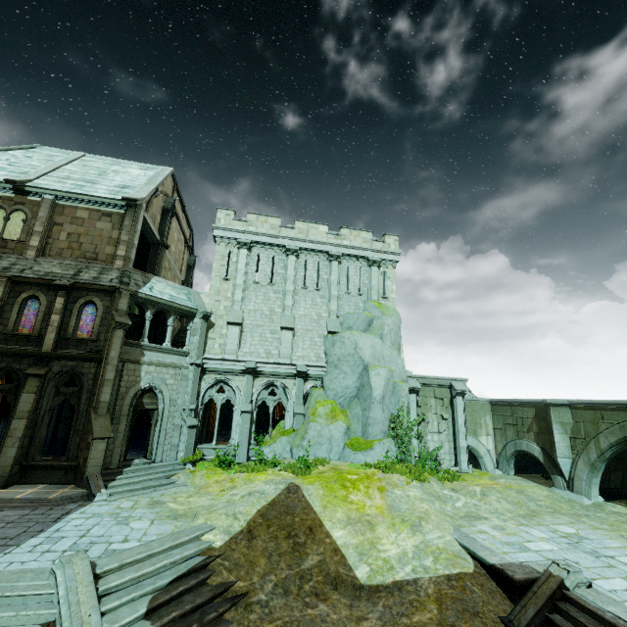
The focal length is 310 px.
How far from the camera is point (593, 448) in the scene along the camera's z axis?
15.7 meters

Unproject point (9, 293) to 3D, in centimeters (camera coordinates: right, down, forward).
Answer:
(-1463, -97, 1508)

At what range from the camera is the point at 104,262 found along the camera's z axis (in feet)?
57.1

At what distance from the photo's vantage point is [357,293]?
23.0 metres

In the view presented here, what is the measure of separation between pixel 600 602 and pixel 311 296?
59.9 feet

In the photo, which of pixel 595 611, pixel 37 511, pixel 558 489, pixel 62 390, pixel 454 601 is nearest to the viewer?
pixel 595 611

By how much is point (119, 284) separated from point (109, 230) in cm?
408

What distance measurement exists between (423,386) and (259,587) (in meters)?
16.1

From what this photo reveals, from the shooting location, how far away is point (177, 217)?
2669cm

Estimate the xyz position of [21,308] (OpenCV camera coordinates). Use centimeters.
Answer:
(-1404, -26, 1505)

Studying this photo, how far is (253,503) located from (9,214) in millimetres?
19698

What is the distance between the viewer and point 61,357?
14.5 meters

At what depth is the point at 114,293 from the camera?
52.5 ft

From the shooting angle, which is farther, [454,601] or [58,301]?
[58,301]

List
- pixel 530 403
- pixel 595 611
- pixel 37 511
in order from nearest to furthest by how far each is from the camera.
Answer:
pixel 595 611 → pixel 37 511 → pixel 530 403

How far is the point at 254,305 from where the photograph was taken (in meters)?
21.2

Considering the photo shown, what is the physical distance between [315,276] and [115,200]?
1312 cm

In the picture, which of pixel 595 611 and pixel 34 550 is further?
pixel 34 550

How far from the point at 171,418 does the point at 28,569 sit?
995 centimetres

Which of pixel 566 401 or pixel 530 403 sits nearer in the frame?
pixel 566 401

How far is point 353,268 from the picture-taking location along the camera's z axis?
2352cm

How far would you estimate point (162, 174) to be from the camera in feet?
73.3

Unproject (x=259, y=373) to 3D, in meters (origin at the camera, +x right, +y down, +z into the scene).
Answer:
(-3.42, 3.79, 19.70)
